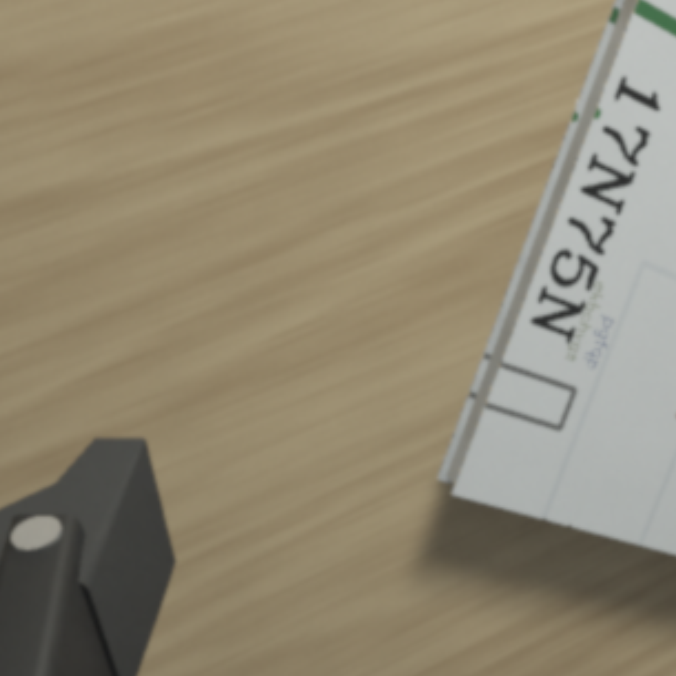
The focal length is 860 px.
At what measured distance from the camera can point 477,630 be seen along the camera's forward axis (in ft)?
0.78

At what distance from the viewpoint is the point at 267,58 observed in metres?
0.20

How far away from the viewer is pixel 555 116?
0.709ft

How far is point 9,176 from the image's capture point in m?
0.19

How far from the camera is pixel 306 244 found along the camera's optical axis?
0.21m

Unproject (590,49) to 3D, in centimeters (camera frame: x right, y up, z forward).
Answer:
(6.4, 7.3, 21.5)

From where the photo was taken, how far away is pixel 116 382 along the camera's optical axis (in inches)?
8.09

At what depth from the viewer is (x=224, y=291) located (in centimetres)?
20.7

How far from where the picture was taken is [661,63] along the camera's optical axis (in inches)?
8.09

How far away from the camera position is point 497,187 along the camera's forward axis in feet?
0.71

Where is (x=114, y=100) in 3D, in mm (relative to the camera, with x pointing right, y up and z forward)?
(-47, 51, 196)
